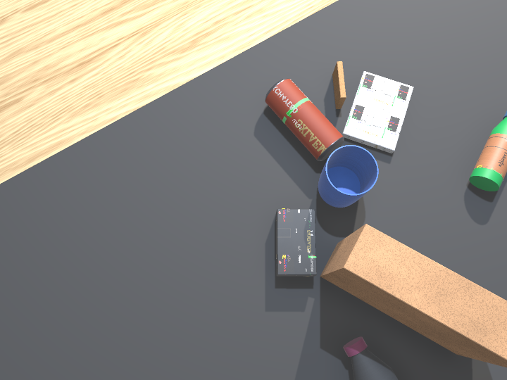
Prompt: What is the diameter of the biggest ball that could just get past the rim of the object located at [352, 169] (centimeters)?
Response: 7

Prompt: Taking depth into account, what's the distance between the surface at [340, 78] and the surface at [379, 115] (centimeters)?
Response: 9

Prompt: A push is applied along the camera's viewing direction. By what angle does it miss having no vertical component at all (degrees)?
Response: 76

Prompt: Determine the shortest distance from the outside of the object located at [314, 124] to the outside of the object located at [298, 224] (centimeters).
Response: 8

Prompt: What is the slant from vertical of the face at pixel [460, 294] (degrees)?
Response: 90

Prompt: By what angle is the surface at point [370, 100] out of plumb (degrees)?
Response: 90

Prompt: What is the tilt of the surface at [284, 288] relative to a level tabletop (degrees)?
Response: 0

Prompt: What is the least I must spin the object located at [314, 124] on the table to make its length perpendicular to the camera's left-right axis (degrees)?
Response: 39

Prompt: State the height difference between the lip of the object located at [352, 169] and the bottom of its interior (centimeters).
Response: 9

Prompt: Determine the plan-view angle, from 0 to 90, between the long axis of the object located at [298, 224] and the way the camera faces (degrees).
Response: 0

